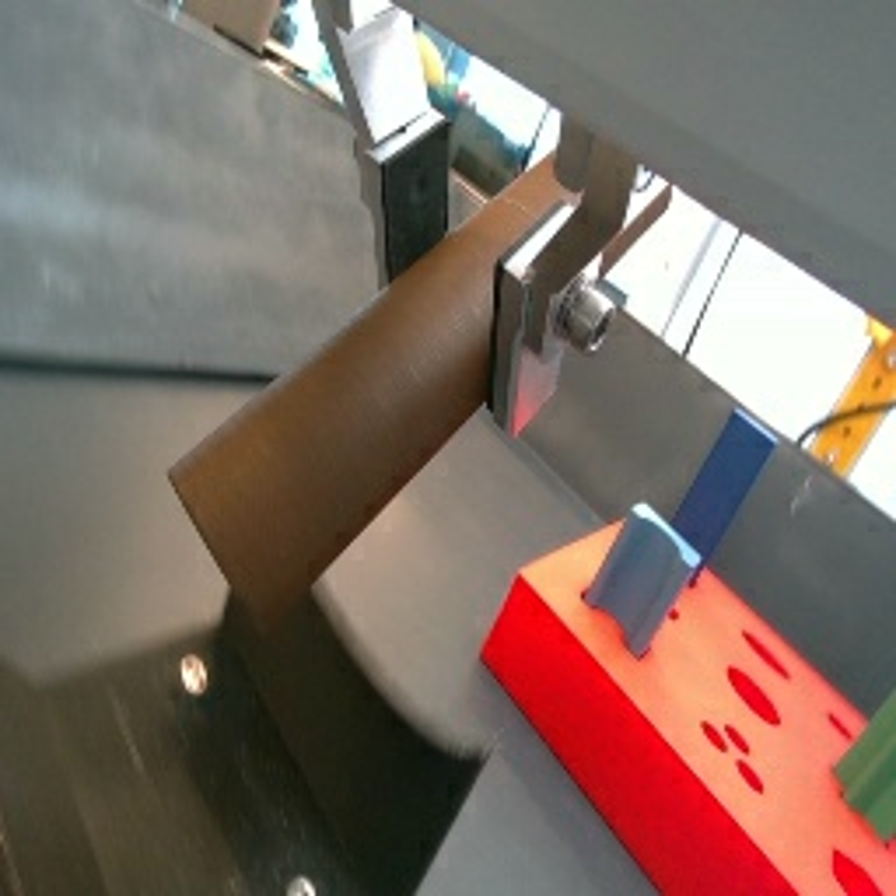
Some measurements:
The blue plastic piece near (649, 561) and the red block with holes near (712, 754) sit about 3.0 inches from each other.
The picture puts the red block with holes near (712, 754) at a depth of 10.6 inches.
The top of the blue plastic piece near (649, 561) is 3.7 inches above the table.
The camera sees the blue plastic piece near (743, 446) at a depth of 15.1 inches.
